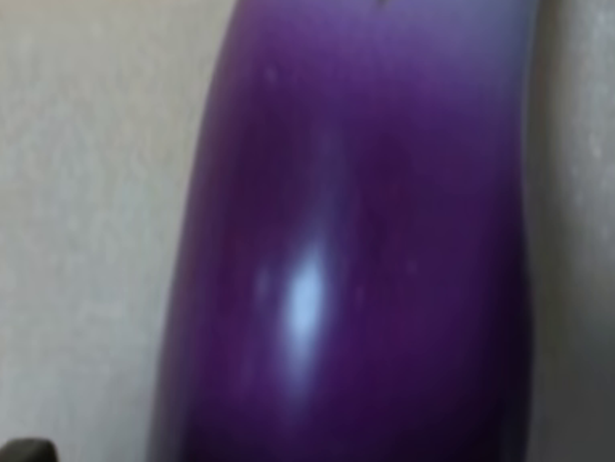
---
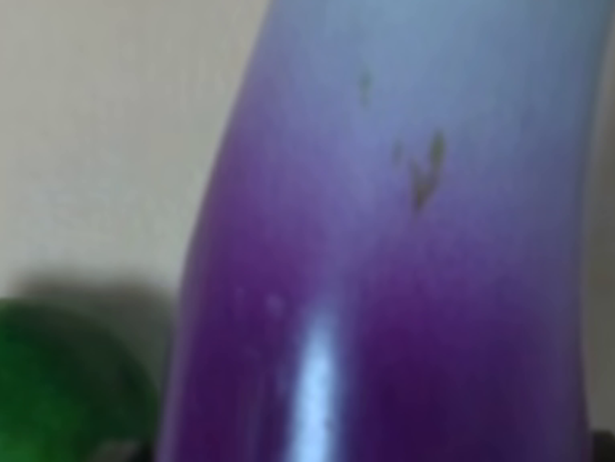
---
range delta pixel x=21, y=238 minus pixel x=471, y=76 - 13.4 cm
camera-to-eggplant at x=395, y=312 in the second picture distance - 8.5 cm
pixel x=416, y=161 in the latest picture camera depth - 8.6 cm
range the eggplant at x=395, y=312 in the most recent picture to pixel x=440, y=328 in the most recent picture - 0.4 cm
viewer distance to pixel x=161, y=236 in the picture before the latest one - 15.1 cm
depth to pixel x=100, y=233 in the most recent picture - 22.0 cm
